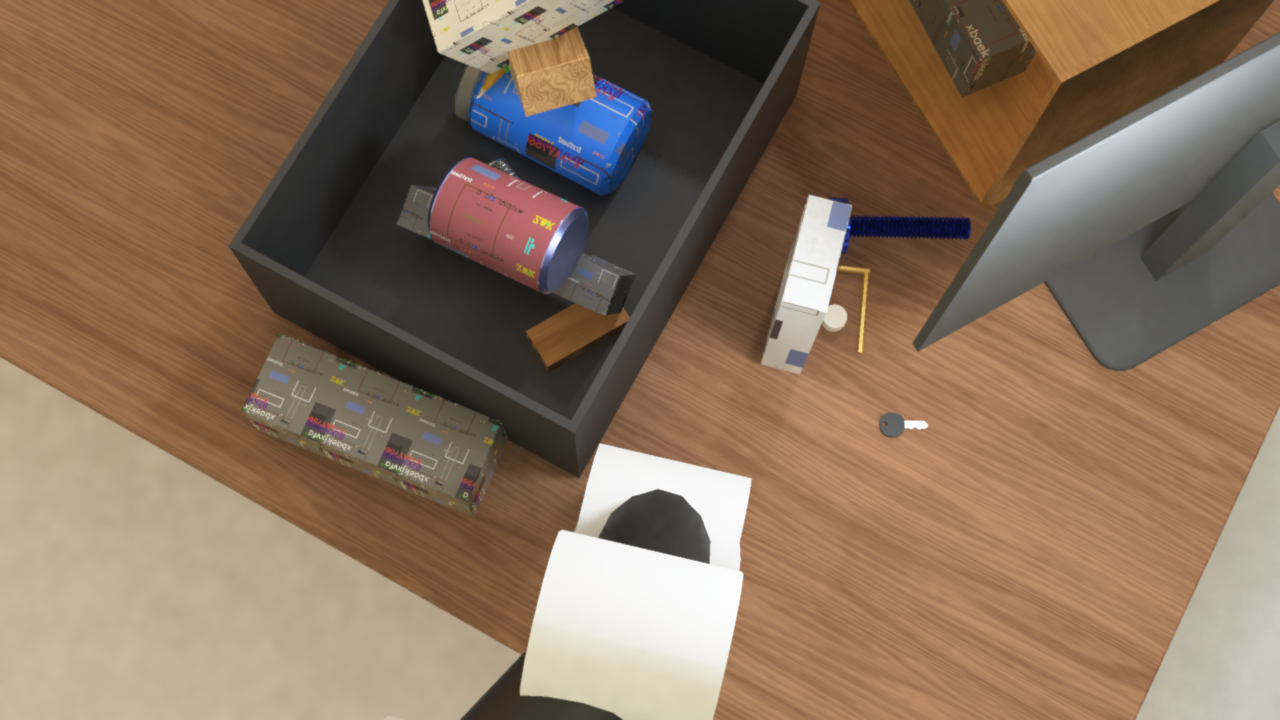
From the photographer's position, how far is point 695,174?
1419 mm

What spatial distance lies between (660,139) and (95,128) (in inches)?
19.68

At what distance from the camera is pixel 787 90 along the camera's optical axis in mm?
1364

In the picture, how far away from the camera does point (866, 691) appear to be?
1.304m

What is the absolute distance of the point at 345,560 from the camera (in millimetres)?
1977

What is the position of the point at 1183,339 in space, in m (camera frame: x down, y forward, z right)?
(-0.018, 1.384, 0.467)

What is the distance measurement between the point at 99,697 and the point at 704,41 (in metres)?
1.104

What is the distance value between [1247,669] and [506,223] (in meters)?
1.207

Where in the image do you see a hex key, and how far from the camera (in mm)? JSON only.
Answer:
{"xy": [863, 301], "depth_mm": 1388}

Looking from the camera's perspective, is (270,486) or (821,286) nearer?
(821,286)

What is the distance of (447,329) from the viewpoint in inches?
54.21

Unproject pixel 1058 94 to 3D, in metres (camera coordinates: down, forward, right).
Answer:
(-0.197, 1.193, 0.310)

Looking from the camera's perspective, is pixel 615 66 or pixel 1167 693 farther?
pixel 1167 693

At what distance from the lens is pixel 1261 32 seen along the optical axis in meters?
1.468

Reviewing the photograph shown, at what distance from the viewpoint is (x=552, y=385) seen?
136.5 cm

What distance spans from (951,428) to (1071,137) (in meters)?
0.262

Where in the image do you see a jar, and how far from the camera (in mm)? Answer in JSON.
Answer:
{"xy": [564, 133], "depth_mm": 1340}

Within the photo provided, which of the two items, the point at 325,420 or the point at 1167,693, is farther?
the point at 1167,693

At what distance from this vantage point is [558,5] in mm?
1235
